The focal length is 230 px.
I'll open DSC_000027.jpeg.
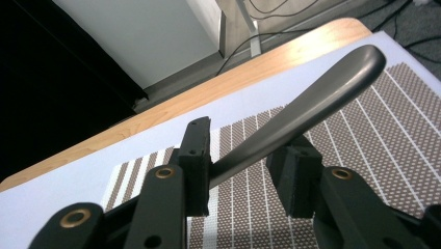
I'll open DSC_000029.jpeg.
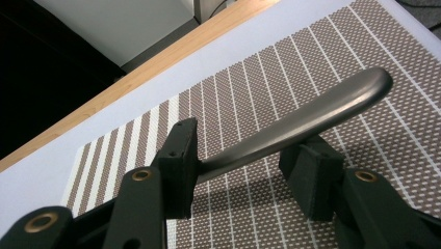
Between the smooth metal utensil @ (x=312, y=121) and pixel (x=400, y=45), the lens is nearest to the smooth metal utensil @ (x=312, y=121).
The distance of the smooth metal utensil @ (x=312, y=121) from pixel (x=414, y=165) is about 0.2 feet.
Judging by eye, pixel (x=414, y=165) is 0.3 feet from the camera.
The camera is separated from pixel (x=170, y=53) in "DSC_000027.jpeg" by 5.6 feet.
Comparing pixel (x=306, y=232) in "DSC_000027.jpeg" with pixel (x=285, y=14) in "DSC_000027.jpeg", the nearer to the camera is pixel (x=306, y=232) in "DSC_000027.jpeg".
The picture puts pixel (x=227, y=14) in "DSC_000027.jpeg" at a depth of 7.3 feet.
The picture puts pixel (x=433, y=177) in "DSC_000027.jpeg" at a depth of 0.4 feet.
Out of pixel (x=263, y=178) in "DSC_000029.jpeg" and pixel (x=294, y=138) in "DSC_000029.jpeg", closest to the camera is pixel (x=294, y=138) in "DSC_000029.jpeg".
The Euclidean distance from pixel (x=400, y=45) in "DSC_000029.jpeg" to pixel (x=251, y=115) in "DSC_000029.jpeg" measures 0.3 feet.
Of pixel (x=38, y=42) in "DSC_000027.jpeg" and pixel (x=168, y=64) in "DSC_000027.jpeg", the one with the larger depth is pixel (x=168, y=64) in "DSC_000027.jpeg".
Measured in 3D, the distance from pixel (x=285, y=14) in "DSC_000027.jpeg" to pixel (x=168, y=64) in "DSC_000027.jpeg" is 3.1 feet.
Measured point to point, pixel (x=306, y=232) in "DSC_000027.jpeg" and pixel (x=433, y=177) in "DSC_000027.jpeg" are 0.2 feet apart.
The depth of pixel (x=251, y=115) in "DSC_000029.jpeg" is 0.5 feet.
